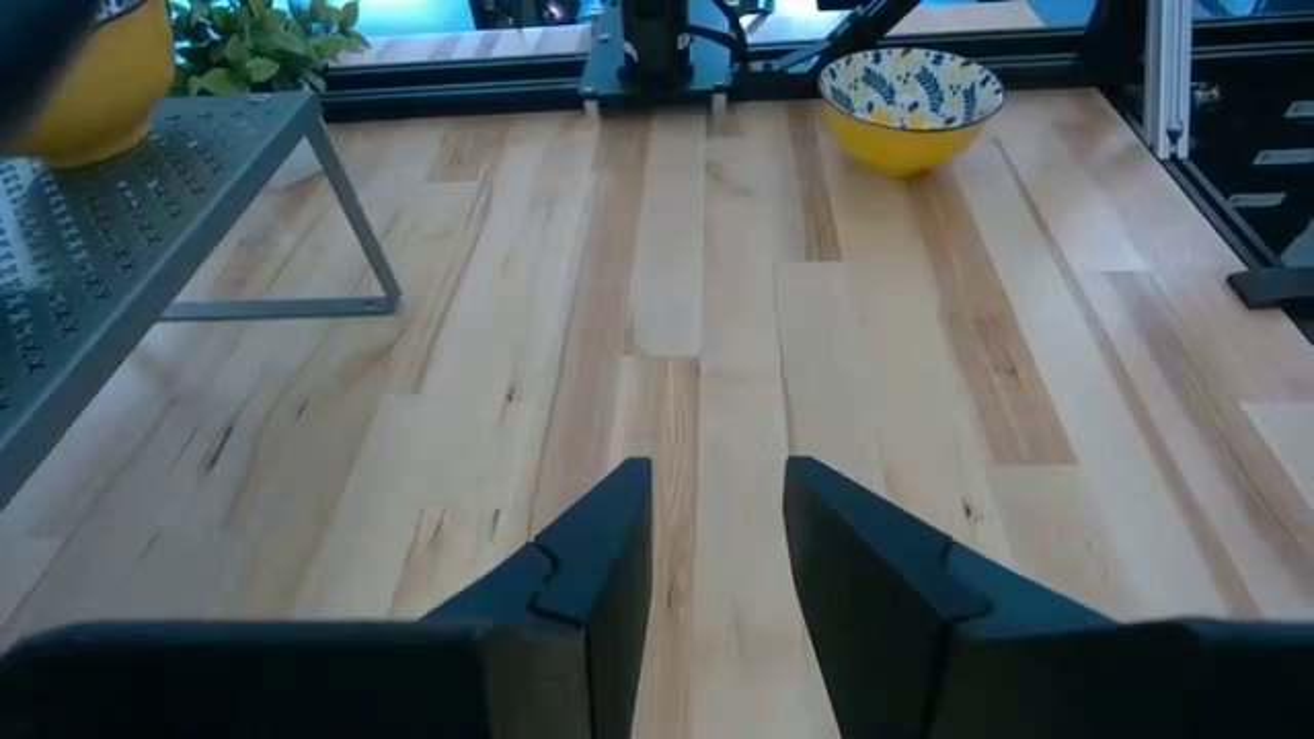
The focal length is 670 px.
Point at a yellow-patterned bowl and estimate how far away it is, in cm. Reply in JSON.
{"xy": [910, 99], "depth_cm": 49.1}
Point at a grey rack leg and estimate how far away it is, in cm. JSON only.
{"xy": [376, 304], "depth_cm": 41.5}
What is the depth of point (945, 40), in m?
0.558
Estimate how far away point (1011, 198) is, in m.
0.445
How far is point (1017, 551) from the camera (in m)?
0.280
